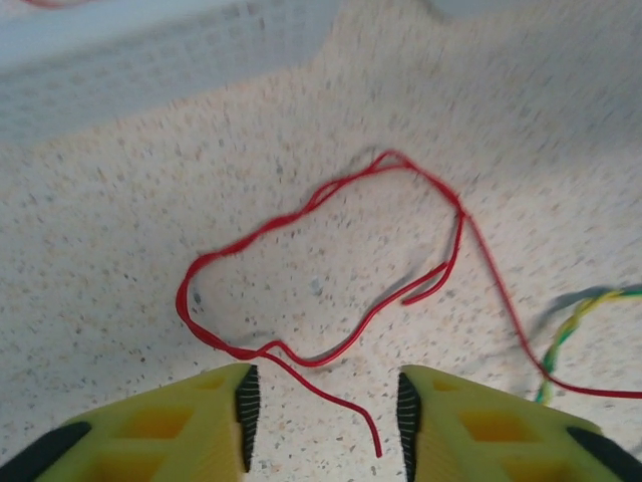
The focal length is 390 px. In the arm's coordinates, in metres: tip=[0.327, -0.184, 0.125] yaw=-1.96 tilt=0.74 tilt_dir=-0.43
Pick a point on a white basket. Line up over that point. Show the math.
White basket: at (92, 62)
Spot straight below the gripper: (318, 364)
Offset right in the image ~ -0.097 m
Offset up in the image ~ 0.120 m
Image right, in the arm's axes = (cos(yaw), sin(yaw)) = (cos(-1.96), sin(-1.96)) = (-0.379, -0.925)
Image up, in the arm's axes = (-sin(yaw), cos(yaw)) = (0.925, -0.379)
Move = offset right * image right + offset up * image up = -0.097 * (-0.379, -0.925) + 0.120 * (0.925, -0.379) = (0.148, 0.044) m
New position = tip + move = (0.327, -0.184) + (0.148, 0.044) = (0.475, -0.140) m
Distance to move = sqrt(0.148**2 + 0.044**2) = 0.154 m
Lined up already (within 0.02 m)? 0.154 >= 0.02, so no
